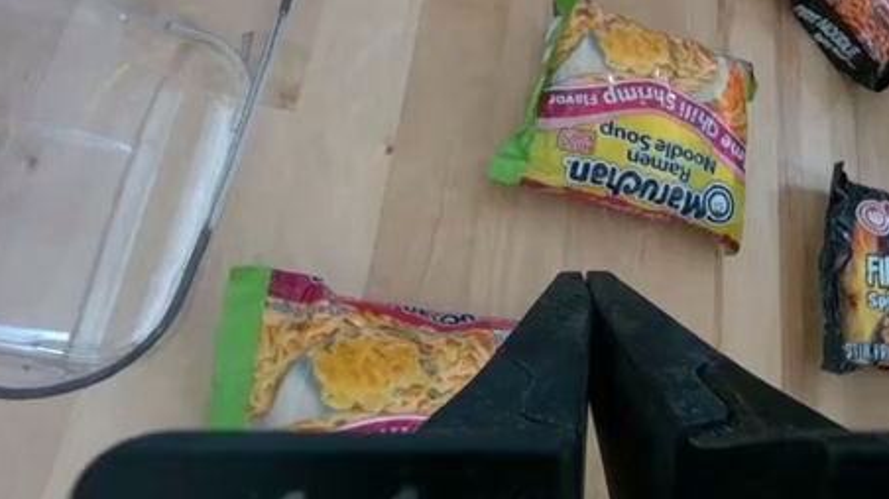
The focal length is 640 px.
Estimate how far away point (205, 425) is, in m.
0.234
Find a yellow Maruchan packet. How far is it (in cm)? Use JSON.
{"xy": [632, 138], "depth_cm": 31.4}
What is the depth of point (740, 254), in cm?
36.8
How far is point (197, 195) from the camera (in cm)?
26.2
